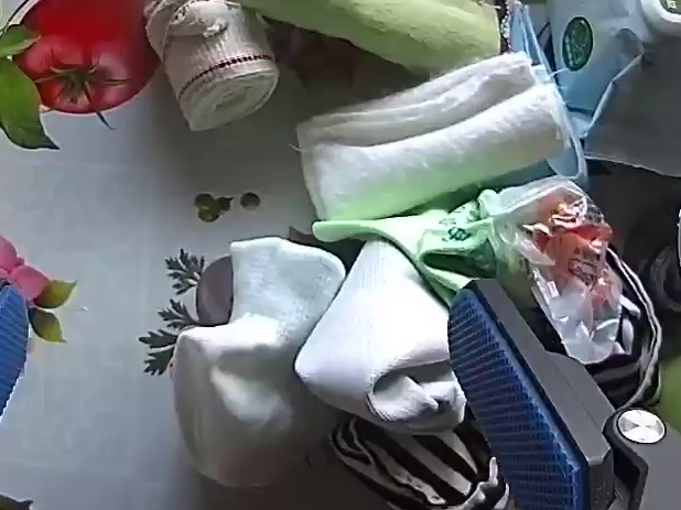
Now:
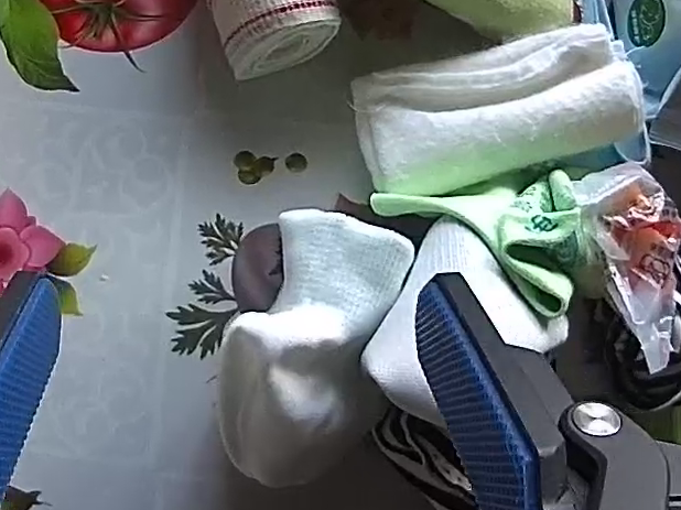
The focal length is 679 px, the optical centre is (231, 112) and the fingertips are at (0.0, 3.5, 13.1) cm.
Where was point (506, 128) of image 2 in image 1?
[433, 155]
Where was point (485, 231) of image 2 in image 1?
[407, 245]
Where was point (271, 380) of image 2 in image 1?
[214, 381]
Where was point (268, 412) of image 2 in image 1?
[216, 413]
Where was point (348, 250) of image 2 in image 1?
[281, 268]
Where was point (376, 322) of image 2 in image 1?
[307, 329]
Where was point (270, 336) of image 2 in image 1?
[210, 342]
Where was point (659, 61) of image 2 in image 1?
[590, 80]
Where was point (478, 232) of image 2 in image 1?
[400, 247]
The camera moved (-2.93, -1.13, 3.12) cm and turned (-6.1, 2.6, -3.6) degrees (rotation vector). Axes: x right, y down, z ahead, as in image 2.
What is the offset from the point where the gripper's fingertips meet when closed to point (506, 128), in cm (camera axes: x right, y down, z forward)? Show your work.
Match in image 1: (433, 155)
Lens distortion: too large to triangulate
Estimated depth ≈ 21.7 cm
Right of the camera ≈ 9.3 cm
Down from the camera ≈ 0.6 cm
Offset = (right, down, depth) - fingertips = (9.3, 0.6, 21.7) - (0.0, 3.5, 13.1) = (9.3, -2.9, 8.6) cm
Between the fingers? no
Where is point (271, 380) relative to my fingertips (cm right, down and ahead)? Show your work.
Match in image 1: (214, 381)
Lens distortion: significant, but it mostly cancels in the depth
With the camera's turn undone = (214, 381) rotated by (6.1, -2.6, 3.6) degrees = (170, 299)
Disparity in x = 170 - 271 = -101 px
Pixels from centre = 170 - 231 = -61 px
Depth = (focal length × move right - pixels from centre × move ahead) / disparity = (679 × (-2.93) - (-61) × 3.12) / (-101) = (-1989.47 - (-190.32)) / (-101) = -1799.15 / (-101) = 17.8 cm
Right of the camera ≈ 1.1 cm
Down from the camera ≈ 7.5 cm
Offset = (right, down, depth) - fingertips = (1.1, 7.5, 17.8) - (0.0, 3.5, 13.1) = (1.1, 4.0, 4.7) cm
Between the fingers? no
